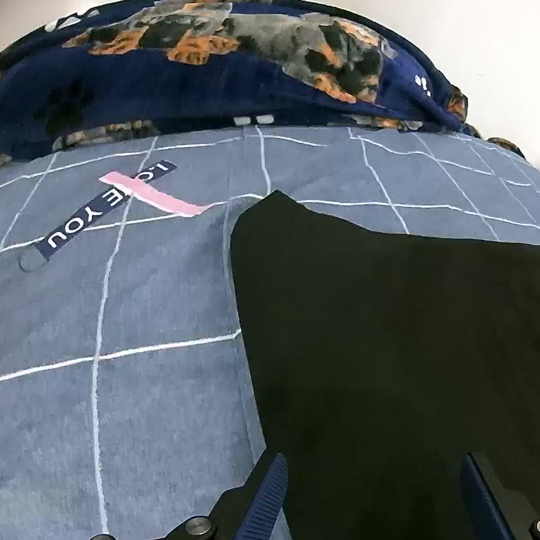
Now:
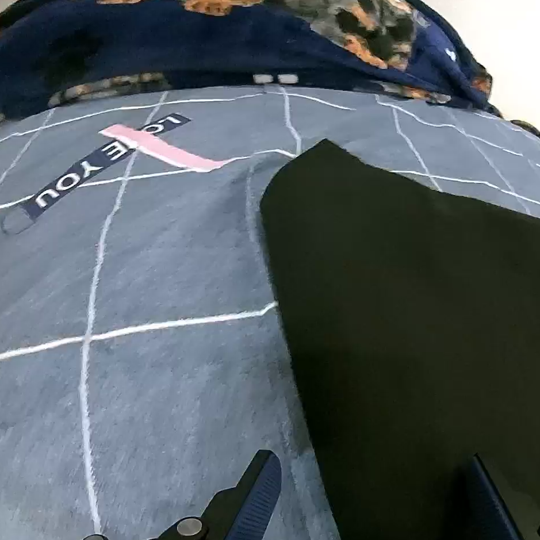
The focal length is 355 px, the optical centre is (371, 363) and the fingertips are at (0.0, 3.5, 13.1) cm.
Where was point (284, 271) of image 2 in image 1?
[249, 303]
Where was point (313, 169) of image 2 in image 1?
[266, 218]
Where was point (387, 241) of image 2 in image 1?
[330, 276]
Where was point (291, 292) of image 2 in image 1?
[250, 322]
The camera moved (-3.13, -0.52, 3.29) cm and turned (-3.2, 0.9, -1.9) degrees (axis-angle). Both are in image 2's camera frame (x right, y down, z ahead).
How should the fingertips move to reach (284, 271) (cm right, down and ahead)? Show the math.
In image 1: (249, 303)
Lens distortion: too large to triangulate
Estimated depth ≈ 15.4 cm
Right of the camera ≈ -3.9 cm
Down from the camera ≈ -4.2 cm
Offset = (right, down, depth) - fingertips = (-3.9, -4.2, 15.4) - (0.0, 3.5, 13.1) = (-3.9, -7.7, 2.3) cm
Between the fingers? no
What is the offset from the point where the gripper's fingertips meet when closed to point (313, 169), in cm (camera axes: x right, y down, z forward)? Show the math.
In image 1: (266, 218)
Lens distortion: too large to triangulate
Estimated depth ≈ 17.5 cm
Right of the camera ≈ -3.2 cm
Down from the camera ≈ -10.9 cm
Offset = (right, down, depth) - fingertips = (-3.2, -10.9, 17.5) - (0.0, 3.5, 13.1) = (-3.2, -14.4, 4.4) cm
Between the fingers? no
